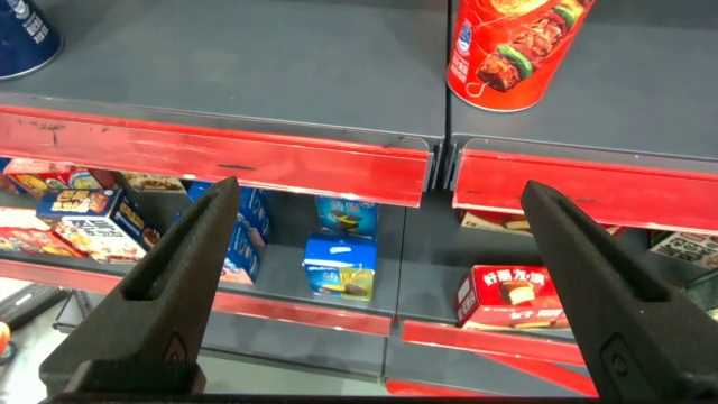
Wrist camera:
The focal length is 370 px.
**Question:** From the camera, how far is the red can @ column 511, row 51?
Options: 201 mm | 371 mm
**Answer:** 201 mm

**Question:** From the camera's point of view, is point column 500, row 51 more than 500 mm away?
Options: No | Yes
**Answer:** No

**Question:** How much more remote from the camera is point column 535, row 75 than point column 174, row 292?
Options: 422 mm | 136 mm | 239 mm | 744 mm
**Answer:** 136 mm

